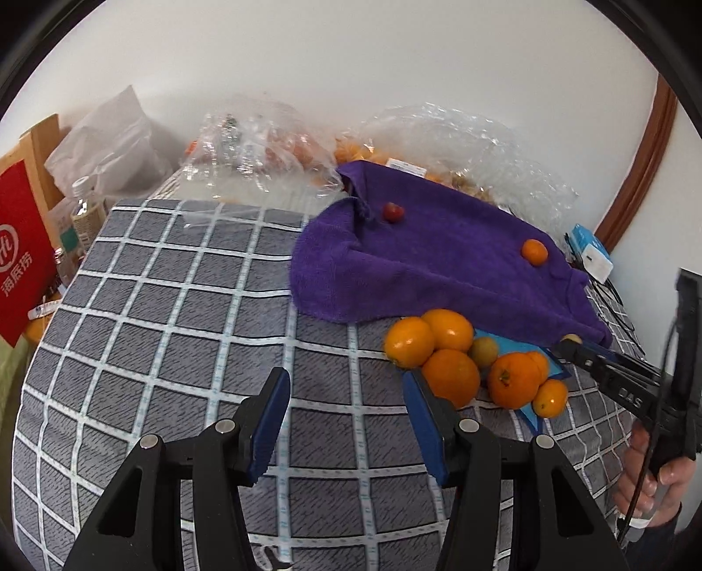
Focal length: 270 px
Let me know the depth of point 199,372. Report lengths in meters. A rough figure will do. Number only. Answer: 0.14
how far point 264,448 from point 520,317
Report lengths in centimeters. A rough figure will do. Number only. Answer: 22
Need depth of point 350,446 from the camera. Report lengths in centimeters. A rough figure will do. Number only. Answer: 13
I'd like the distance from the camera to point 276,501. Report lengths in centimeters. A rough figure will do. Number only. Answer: 10
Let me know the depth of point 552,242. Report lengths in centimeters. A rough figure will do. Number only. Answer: 33
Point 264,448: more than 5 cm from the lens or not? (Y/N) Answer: Y
